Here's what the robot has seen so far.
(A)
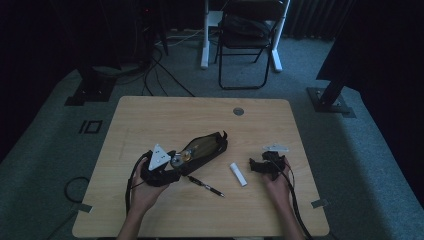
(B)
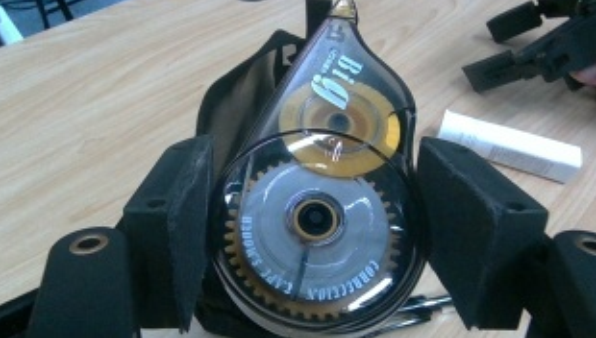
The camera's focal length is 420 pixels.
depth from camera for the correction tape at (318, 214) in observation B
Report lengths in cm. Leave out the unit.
9.2

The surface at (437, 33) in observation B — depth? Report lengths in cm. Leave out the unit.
40.6

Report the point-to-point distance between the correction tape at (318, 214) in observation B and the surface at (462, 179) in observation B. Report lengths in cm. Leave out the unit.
3.0

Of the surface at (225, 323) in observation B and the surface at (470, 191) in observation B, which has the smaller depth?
surface at (470, 191) in observation B

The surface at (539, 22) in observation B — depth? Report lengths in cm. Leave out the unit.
36.5

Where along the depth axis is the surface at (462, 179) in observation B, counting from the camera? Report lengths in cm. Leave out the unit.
8.5

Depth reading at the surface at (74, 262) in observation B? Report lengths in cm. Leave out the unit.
6.3

